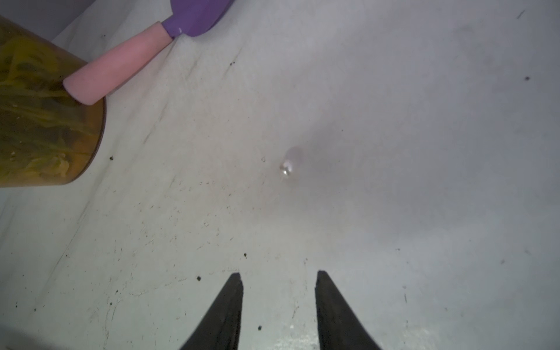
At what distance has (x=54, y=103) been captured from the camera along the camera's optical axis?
18.3 cm

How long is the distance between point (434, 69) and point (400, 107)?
1.25 inches

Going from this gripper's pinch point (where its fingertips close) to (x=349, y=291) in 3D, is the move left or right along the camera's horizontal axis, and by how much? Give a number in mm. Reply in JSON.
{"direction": "right", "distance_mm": 51}

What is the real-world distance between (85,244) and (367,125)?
1.012 ft

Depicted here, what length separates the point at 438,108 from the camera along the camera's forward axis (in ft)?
0.43

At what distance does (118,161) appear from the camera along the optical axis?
215 millimetres

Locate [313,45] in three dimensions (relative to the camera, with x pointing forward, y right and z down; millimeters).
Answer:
(161, 30, -97)

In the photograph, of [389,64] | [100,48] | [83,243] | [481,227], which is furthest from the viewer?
[100,48]

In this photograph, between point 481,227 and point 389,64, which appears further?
point 389,64

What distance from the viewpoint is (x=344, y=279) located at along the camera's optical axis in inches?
5.50

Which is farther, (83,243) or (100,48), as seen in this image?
(100,48)

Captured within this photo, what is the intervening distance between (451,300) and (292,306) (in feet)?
0.34

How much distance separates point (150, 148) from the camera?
7.96 inches

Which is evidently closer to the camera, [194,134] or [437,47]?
[437,47]

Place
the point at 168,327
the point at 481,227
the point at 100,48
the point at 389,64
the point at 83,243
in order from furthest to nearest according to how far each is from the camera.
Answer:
the point at 100,48, the point at 83,243, the point at 168,327, the point at 389,64, the point at 481,227

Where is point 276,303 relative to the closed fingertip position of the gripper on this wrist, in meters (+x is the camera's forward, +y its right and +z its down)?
(0.057, -0.001, 0.044)

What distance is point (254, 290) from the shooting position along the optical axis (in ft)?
0.52

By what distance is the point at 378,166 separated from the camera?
14.0cm

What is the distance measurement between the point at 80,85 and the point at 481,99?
1.072 feet

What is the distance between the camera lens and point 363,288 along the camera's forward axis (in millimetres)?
136

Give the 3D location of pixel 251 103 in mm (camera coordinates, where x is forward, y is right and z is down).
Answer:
(173, -22, -57)

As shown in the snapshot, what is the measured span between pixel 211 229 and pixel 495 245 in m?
0.20

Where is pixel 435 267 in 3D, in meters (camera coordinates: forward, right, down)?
(0.125, 0.101, 0.057)

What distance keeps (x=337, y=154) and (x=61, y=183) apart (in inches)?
12.37

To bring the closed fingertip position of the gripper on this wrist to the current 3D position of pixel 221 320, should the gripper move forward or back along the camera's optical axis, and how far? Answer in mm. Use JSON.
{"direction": "back", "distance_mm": 29}

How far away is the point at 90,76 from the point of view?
0.19 m

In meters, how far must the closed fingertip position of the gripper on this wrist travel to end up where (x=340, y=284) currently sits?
0.07
